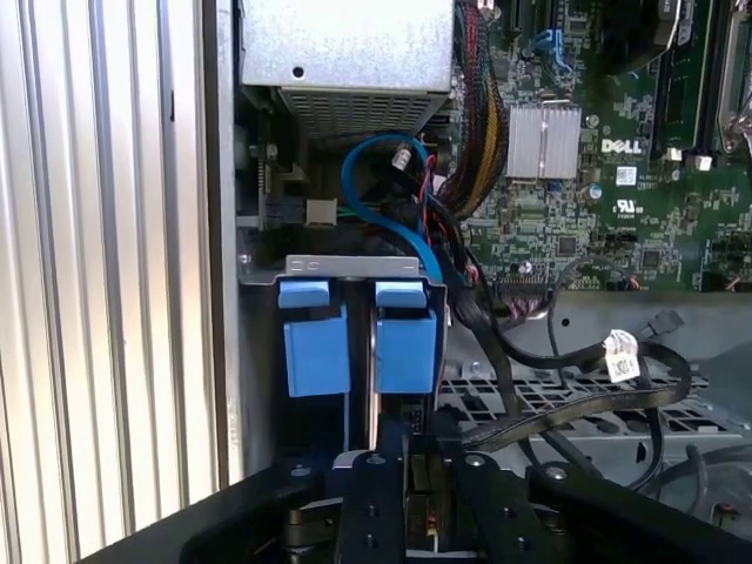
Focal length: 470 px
**Question:** The small white tag located at [619, 343]: how wide?
**Answer:** roughly 1.3 cm

**Question:** Give me the depth of the small white tag located at [619, 343].
**Answer:** roughly 19.3 cm

**Question:** From the camera, how far is the motherboard?
**Answer:** roughly 29.5 cm

**Question:** How long is the small white tag located at [619, 343], as best you can tell?
**Answer:** roughly 2.1 cm

